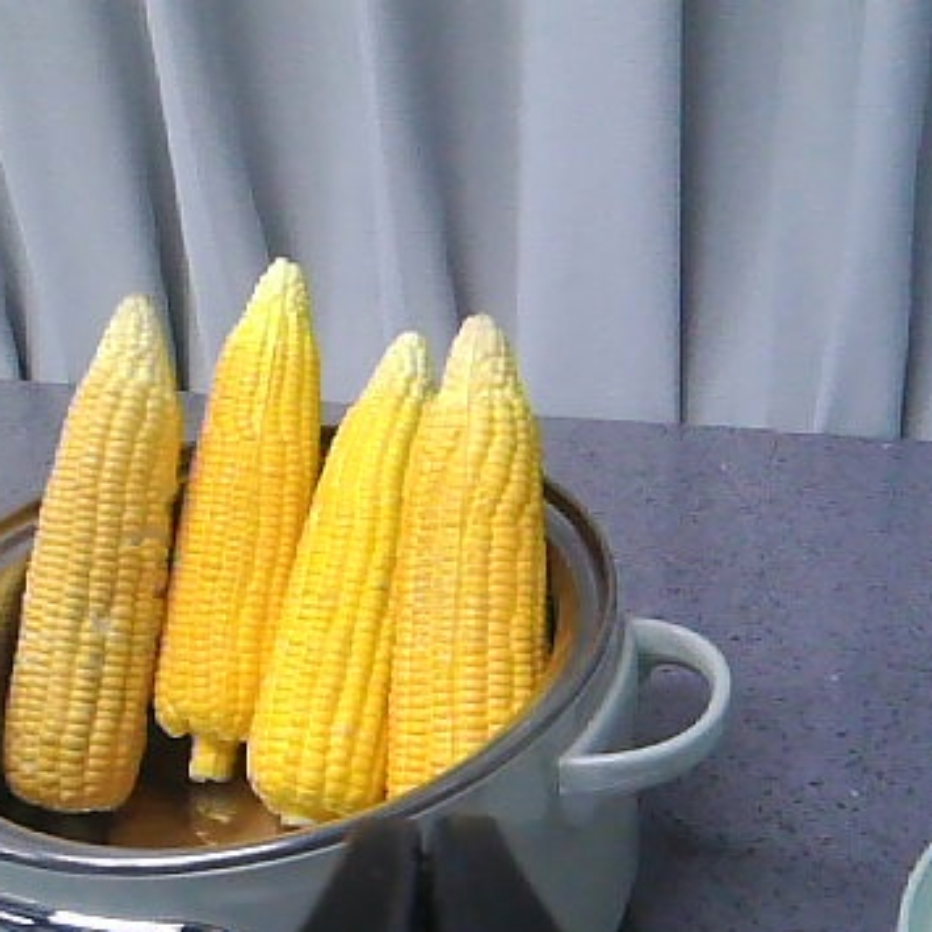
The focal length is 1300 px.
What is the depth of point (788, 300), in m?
0.738
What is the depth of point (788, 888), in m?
0.474
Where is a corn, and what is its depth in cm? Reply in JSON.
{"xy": [85, 662], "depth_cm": 44.3}
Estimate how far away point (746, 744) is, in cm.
54.3
